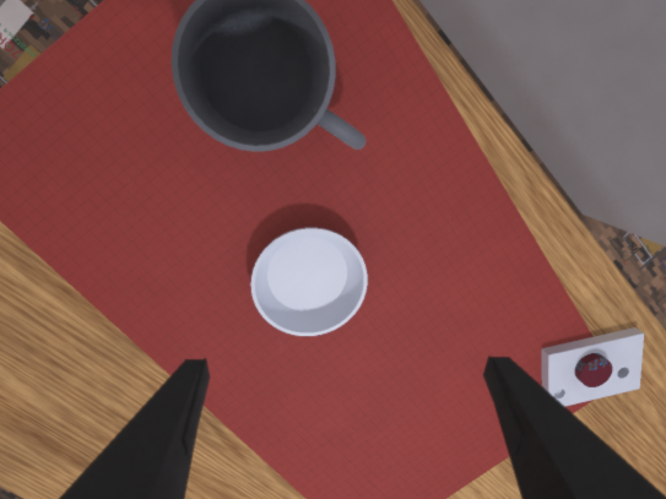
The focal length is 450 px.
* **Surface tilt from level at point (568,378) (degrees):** 1
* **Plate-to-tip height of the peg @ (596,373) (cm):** 0.8
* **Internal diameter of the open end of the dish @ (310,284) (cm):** 8.2
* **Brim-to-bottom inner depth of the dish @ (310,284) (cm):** 1.9
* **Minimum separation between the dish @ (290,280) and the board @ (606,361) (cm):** 18.7
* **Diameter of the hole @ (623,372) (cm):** 1.2
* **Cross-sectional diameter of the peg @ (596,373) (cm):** 3.1
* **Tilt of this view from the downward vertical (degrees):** 21
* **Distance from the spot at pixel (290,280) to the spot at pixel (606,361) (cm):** 29.2
